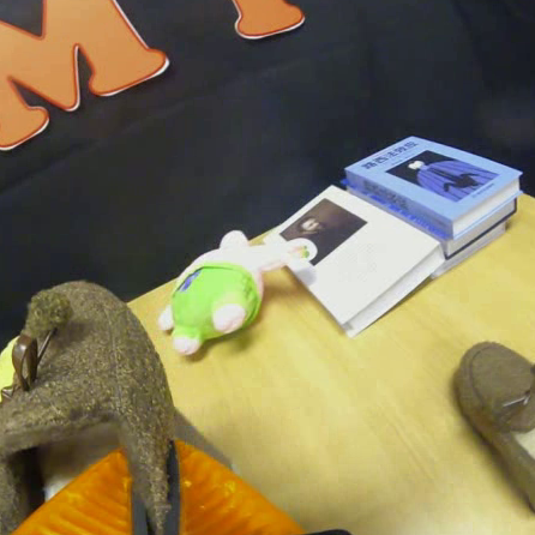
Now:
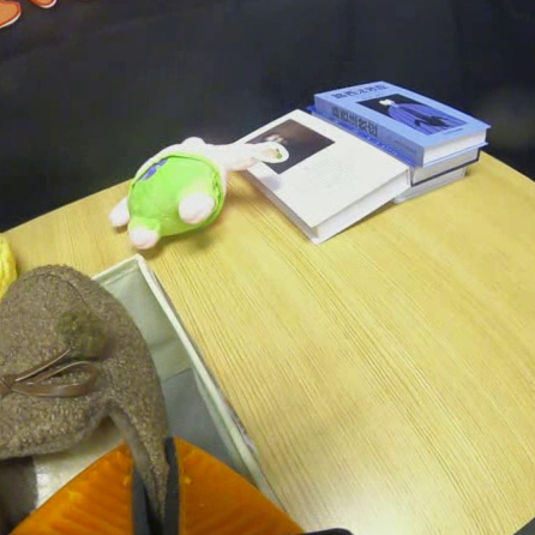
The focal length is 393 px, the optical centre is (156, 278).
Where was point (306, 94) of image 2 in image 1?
[337, 164]
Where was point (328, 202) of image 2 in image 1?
[361, 292]
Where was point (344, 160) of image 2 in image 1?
[376, 242]
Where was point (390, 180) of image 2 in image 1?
[423, 259]
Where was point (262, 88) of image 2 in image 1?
[297, 153]
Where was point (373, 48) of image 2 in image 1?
[396, 88]
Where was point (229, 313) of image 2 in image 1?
[266, 412]
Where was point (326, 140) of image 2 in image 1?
[359, 221]
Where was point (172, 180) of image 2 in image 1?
[206, 291]
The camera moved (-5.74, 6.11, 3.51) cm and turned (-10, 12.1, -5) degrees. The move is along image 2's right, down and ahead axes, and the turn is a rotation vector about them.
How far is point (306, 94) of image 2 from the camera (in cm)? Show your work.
In image 1: (337, 164)
Lens distortion: too large to triangulate
Depth by eye ≈ 69.6 cm
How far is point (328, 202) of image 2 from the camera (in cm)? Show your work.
In image 1: (361, 292)
Lens distortion: too large to triangulate
Depth by eye ≈ 43.3 cm
